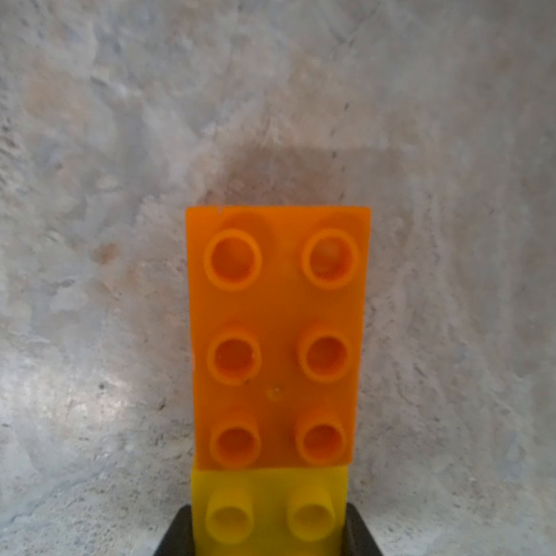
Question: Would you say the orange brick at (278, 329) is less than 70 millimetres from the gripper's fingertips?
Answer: Yes.

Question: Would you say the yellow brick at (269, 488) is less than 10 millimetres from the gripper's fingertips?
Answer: No.

